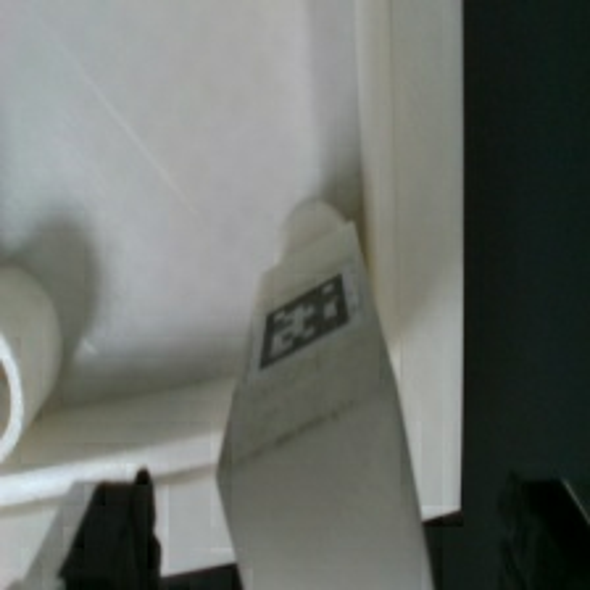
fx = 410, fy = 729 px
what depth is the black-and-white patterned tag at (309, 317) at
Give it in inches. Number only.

4

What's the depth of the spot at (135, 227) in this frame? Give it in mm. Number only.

153

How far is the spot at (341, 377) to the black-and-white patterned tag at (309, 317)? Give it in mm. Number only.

23

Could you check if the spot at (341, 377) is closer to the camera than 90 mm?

Yes

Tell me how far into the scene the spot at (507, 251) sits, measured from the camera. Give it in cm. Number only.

16

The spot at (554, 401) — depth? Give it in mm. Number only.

172

